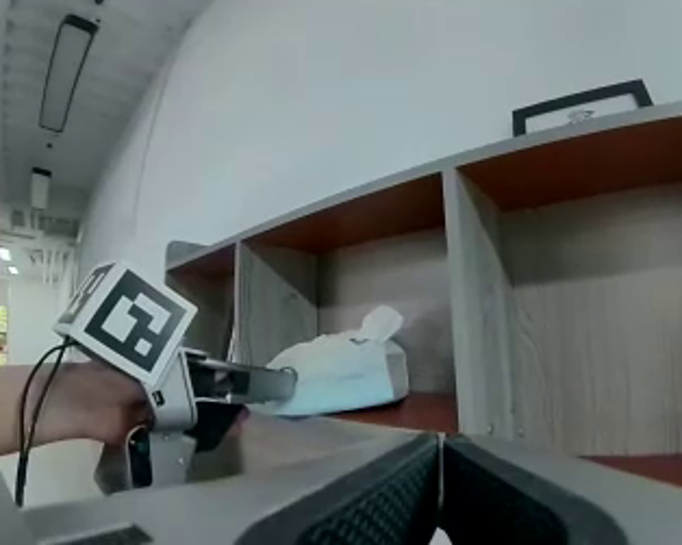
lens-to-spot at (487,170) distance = 0.233 m
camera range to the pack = 0.306 m
